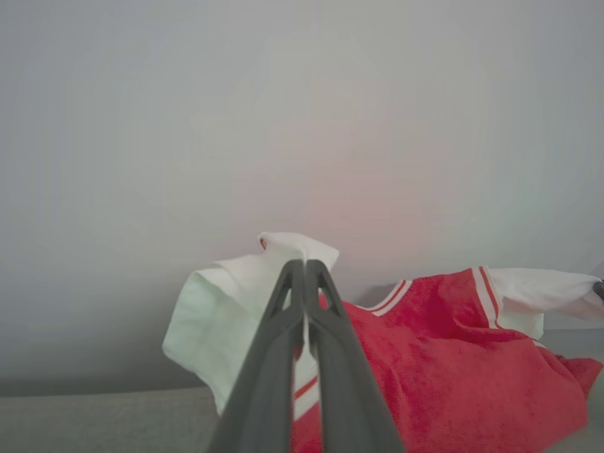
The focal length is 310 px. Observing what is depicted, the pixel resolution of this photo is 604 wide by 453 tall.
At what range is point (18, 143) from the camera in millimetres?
180

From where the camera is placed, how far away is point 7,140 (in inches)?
7.01

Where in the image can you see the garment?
(442,365)

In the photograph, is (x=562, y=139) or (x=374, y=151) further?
(x=562, y=139)

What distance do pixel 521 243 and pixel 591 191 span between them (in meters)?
0.080

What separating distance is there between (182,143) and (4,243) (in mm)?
153

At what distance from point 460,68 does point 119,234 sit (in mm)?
272

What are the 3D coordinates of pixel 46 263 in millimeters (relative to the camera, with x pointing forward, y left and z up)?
(229, 190, -28)

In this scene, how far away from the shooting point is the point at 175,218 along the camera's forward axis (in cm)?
21.5

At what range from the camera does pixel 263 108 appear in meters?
0.190

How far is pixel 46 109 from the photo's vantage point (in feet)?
0.571

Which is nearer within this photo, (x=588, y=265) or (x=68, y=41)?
(x=68, y=41)

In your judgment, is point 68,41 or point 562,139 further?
point 562,139

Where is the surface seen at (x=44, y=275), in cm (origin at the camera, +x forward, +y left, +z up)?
(23.7, 19.9, -3.8)

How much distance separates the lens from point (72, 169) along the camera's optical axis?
19.1 cm

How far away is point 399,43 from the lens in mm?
198

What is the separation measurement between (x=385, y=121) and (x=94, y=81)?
18.3 cm

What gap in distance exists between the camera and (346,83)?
0.659 feet
